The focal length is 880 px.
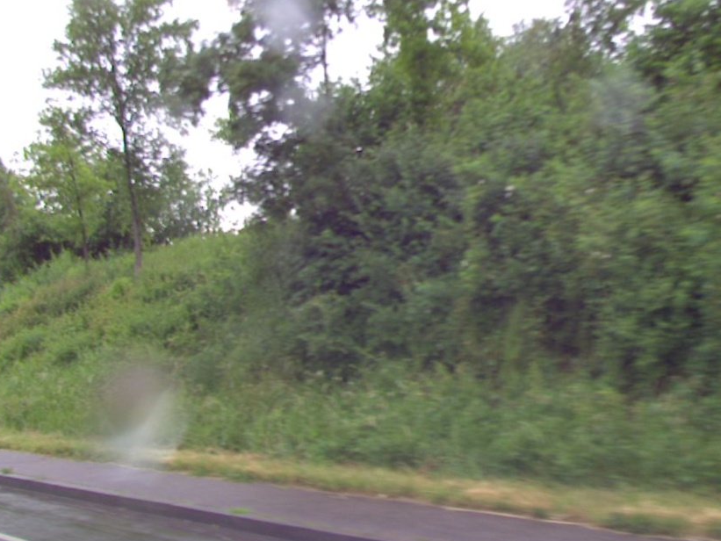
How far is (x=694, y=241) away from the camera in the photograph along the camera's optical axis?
9.81 meters

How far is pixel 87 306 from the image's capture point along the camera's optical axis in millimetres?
26111

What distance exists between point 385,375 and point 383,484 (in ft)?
12.1

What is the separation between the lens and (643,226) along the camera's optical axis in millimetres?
10587

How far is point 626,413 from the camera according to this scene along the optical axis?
9697 millimetres

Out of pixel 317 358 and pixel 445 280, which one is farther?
pixel 317 358

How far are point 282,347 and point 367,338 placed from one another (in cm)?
153

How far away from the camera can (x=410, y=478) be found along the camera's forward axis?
953 cm

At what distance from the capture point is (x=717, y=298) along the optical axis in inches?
356

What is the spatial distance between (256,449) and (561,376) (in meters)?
4.30

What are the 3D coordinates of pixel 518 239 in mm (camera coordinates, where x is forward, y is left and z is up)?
(11985, -2168, 404)

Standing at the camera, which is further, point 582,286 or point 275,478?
point 582,286

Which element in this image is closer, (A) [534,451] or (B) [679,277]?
(A) [534,451]

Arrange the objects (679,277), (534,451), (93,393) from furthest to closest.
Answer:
(93,393)
(679,277)
(534,451)

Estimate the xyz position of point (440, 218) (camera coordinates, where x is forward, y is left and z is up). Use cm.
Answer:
(1390, -127, 79)

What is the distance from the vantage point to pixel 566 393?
999 cm

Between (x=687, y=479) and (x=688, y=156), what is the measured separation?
4499 mm

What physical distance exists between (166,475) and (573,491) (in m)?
5.17

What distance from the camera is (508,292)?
1194 cm

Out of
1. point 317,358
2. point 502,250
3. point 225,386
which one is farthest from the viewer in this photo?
point 225,386

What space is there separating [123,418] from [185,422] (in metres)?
1.38

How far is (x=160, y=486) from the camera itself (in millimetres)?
9896

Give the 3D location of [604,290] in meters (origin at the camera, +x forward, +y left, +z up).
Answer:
(10.62, -2.97, -0.24)
